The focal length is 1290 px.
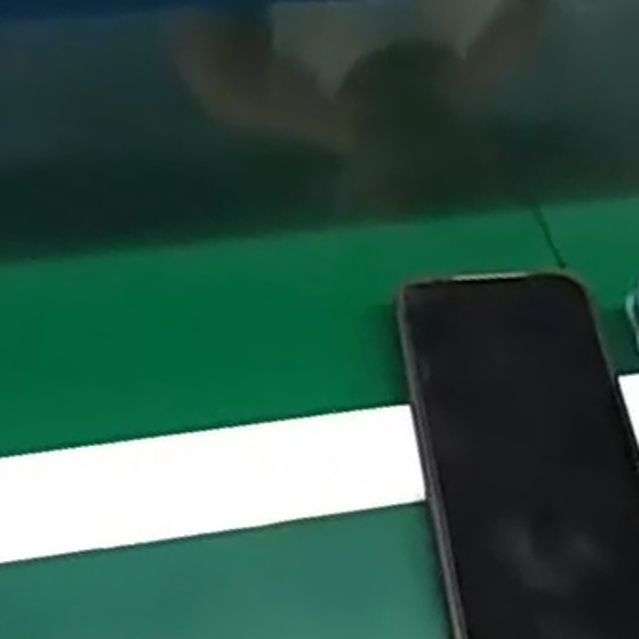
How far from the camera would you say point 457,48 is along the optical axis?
137.3 centimetres

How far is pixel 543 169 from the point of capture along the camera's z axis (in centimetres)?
143.3

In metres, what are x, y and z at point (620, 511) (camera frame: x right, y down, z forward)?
(0.105, 0.067, 0.445)

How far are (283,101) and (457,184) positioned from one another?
0.219 m

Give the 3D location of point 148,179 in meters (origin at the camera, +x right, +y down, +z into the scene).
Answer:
(-0.180, -0.149, 1.367)

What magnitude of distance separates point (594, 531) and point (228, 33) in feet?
3.108

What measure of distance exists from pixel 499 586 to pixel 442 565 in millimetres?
20

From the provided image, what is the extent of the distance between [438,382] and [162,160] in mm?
929

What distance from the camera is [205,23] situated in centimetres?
128.5

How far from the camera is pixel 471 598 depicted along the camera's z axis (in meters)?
0.420

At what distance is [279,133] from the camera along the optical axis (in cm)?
135.4

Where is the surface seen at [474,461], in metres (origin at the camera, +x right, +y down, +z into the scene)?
(0.055, 0.050, 0.453)

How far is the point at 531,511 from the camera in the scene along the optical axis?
44.2 centimetres

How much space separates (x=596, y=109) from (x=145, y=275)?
0.958m

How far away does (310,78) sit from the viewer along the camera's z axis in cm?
133.3

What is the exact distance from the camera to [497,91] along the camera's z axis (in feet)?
4.592

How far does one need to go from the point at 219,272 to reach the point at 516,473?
19.1 cm

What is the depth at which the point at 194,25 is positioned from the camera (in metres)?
1.282
